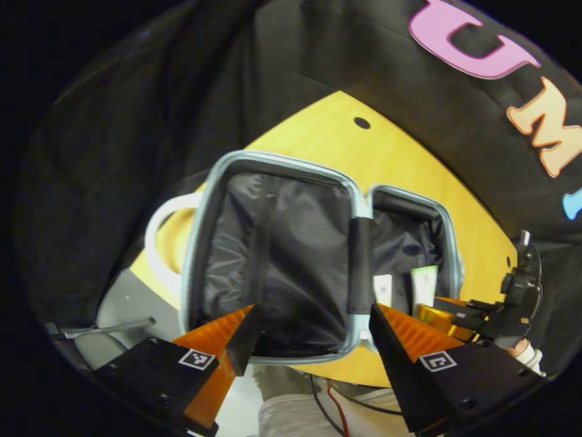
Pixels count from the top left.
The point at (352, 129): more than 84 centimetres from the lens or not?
Nope.
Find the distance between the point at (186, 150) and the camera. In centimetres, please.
70.3 centimetres.
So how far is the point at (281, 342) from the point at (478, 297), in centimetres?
59.8 centimetres.
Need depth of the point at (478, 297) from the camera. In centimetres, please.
38.9 centimetres.
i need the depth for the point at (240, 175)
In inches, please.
12.4 inches.
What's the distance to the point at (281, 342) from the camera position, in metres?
0.221 metres.
